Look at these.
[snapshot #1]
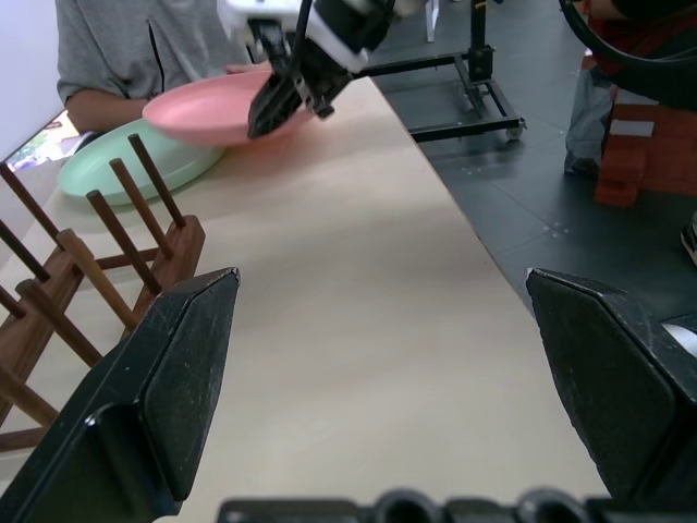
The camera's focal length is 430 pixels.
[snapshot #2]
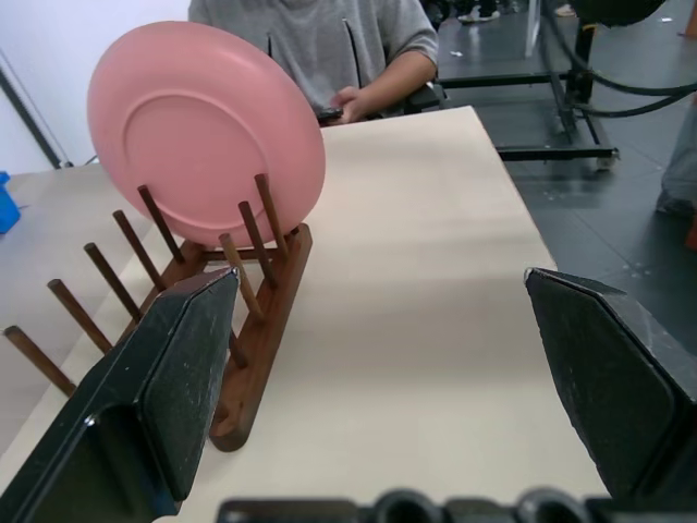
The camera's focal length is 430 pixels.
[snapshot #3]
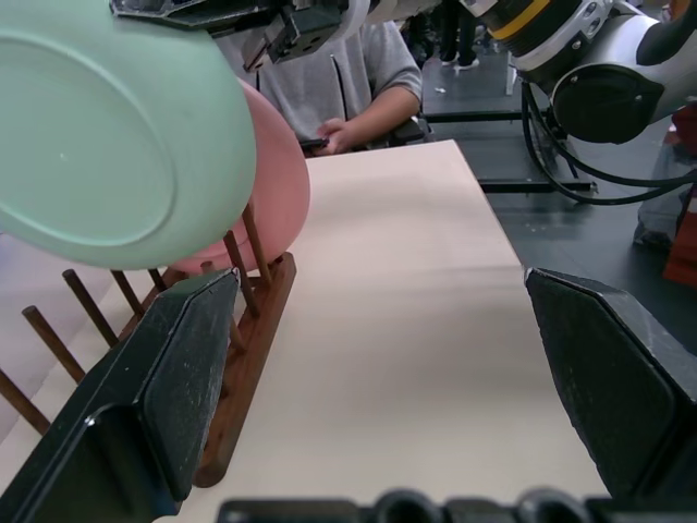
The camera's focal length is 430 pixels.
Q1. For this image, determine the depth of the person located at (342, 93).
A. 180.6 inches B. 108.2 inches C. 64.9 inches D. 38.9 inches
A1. D. 38.9 inches

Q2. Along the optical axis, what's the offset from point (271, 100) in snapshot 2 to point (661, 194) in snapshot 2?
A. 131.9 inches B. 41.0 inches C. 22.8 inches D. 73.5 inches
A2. B. 41.0 inches

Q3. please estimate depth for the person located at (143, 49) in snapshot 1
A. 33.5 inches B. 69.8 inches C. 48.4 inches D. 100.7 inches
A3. A. 33.5 inches

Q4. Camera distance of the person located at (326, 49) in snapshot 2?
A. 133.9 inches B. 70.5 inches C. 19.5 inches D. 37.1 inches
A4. D. 37.1 inches

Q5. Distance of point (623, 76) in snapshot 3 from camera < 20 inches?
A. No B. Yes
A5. B. Yes

